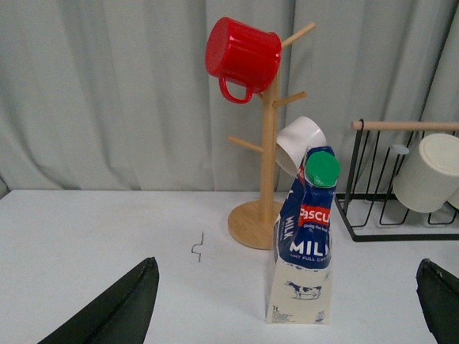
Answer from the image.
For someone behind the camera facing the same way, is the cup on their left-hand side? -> No
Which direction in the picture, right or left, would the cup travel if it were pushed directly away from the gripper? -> Right
